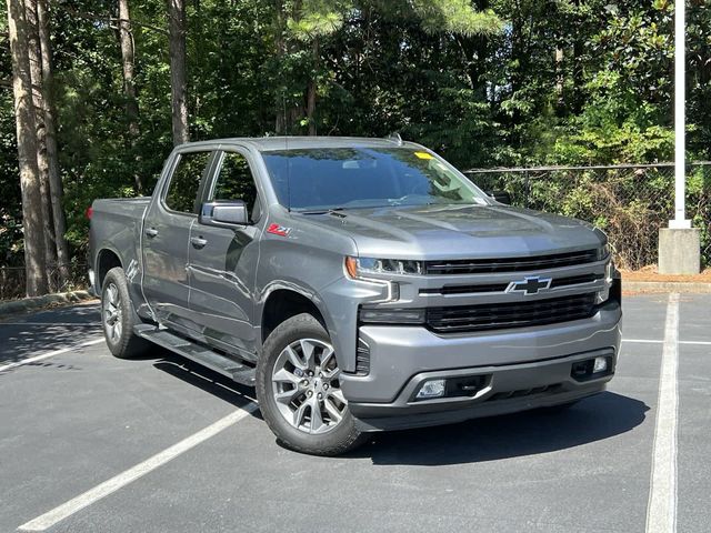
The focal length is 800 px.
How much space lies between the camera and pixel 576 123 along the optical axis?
63.8ft

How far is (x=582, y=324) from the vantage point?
4.61 m

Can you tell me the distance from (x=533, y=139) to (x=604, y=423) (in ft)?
53.2

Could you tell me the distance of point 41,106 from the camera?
1948 cm

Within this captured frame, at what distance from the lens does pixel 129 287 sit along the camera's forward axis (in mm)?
7371

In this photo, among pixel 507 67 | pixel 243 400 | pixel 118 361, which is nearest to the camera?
pixel 243 400

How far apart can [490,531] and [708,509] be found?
1.10 m

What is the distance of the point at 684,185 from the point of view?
13.6 metres

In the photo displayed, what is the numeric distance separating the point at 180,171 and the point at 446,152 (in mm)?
13916

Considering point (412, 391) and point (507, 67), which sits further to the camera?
point (507, 67)

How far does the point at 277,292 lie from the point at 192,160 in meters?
2.34

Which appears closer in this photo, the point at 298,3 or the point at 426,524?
the point at 426,524

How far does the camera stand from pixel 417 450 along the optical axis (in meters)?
4.86

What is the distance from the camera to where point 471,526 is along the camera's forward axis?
372 centimetres

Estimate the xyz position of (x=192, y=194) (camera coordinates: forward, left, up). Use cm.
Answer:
(654, 134, 59)

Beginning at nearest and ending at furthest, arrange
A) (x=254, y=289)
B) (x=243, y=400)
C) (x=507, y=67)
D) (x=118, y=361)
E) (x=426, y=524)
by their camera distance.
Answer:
(x=426, y=524) < (x=254, y=289) < (x=243, y=400) < (x=118, y=361) < (x=507, y=67)

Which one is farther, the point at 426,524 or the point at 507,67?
the point at 507,67

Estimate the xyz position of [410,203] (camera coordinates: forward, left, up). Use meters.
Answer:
(5.57, -0.38, 0.44)

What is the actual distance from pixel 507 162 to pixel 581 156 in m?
3.16

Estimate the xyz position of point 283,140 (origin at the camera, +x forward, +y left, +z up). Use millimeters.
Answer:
(6133, 552, 972)

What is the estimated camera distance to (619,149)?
16.9 meters

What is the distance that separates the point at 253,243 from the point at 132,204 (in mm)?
2761

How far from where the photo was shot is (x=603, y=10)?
64.6 feet
